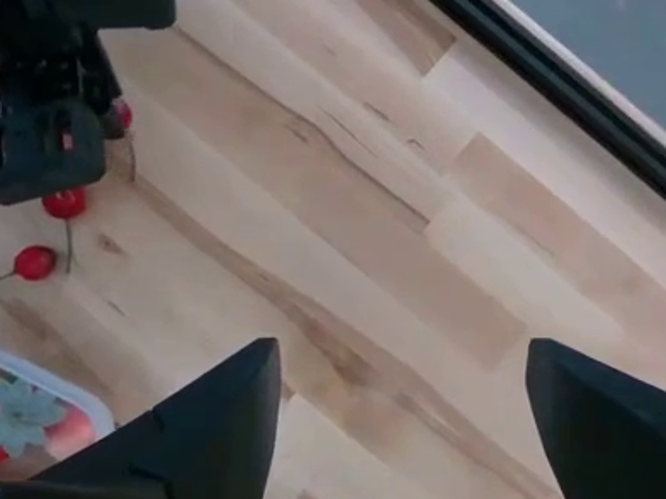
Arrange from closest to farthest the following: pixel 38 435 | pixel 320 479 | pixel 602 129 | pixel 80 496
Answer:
pixel 80 496
pixel 38 435
pixel 320 479
pixel 602 129

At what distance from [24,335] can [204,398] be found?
33.1 cm

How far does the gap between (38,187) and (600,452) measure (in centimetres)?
25.4

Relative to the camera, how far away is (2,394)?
30.2 centimetres

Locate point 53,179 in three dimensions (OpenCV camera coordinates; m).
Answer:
(-0.123, -0.031, 0.253)

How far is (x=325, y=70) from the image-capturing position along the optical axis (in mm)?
393

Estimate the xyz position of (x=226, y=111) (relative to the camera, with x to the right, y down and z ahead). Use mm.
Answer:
(-72, -94, 386)

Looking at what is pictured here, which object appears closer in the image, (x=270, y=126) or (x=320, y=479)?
(x=320, y=479)

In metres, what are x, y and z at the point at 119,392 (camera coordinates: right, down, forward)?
(-0.134, 0.091, 0.355)

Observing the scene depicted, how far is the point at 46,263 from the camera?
0.35 meters

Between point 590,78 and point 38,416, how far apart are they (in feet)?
1.37

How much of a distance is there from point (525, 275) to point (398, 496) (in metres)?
0.17

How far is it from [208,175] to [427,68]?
0.17 m

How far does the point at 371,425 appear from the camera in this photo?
0.36 m

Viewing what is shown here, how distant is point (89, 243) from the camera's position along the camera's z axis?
0.37 m

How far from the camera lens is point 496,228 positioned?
383mm

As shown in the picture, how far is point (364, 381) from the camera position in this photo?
36.4 centimetres

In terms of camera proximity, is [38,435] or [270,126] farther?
[270,126]

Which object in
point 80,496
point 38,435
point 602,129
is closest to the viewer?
point 80,496

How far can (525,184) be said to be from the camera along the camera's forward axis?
388 mm

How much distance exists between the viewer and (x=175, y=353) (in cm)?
36.0

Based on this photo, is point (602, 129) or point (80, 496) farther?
point (602, 129)

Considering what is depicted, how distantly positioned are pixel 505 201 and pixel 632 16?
4.496 ft
